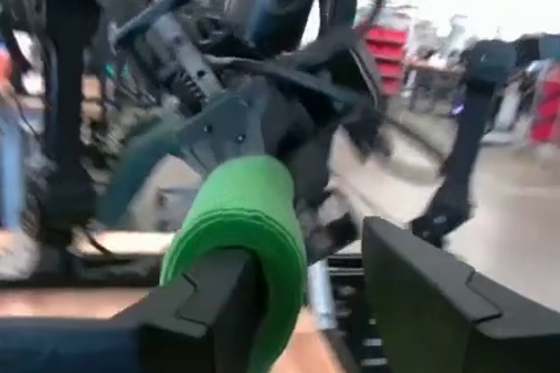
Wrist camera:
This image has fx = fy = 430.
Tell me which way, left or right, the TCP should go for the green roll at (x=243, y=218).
Easy: left.

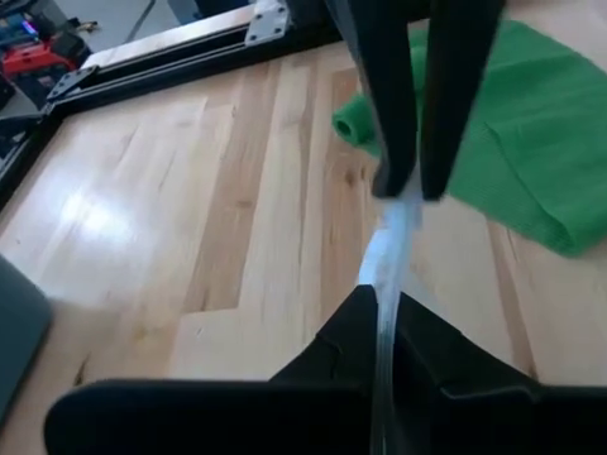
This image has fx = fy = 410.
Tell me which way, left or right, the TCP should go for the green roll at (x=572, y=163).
Easy: right.

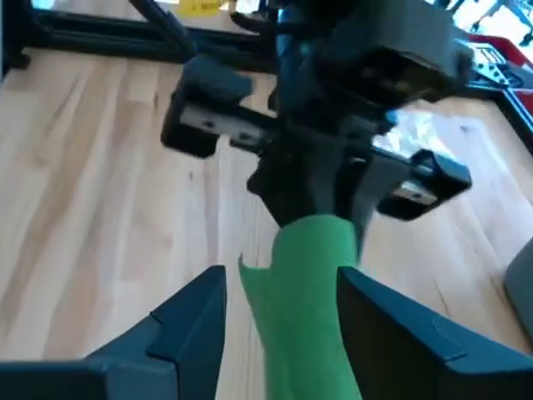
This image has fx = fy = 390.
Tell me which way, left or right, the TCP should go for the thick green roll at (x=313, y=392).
Easy: right.

